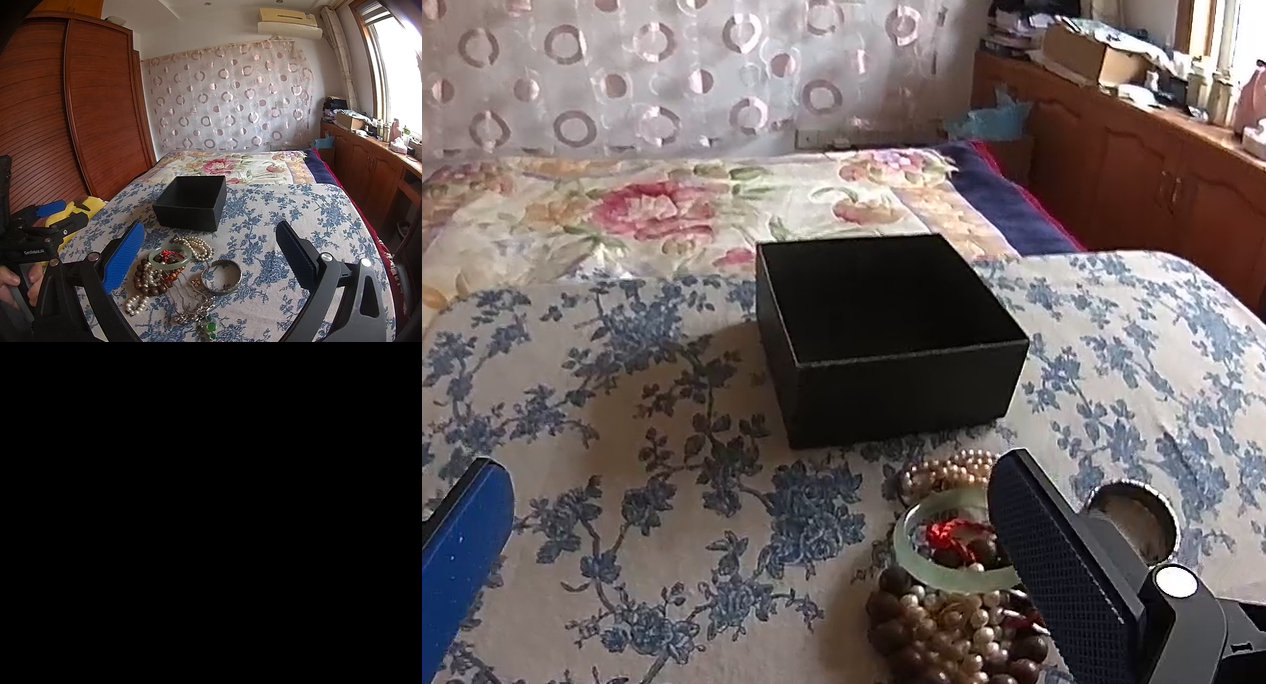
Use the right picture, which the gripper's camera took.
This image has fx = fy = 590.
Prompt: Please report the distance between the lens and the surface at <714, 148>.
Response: It's 212.2 cm away.

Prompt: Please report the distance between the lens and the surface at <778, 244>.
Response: It's 36.6 cm away.

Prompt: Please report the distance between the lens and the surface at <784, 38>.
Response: It's 195.6 cm away.

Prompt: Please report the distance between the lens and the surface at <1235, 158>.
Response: It's 120.5 cm away.

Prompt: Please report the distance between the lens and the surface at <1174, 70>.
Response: It's 159.1 cm away.

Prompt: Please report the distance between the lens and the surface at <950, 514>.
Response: It's 28.0 cm away.

